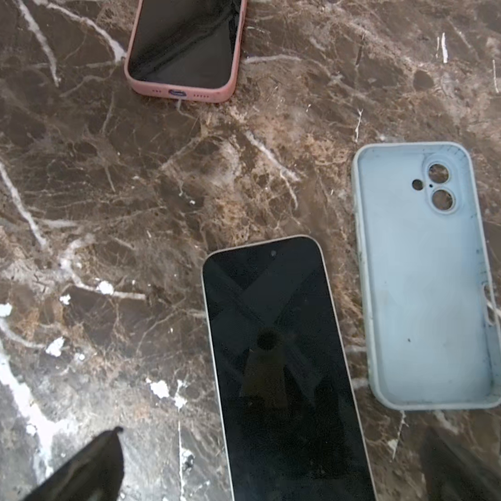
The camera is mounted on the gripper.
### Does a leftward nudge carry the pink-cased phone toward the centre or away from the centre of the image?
away from the centre

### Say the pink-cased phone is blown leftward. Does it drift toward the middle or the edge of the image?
the edge

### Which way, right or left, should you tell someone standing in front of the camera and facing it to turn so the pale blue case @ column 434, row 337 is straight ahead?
left

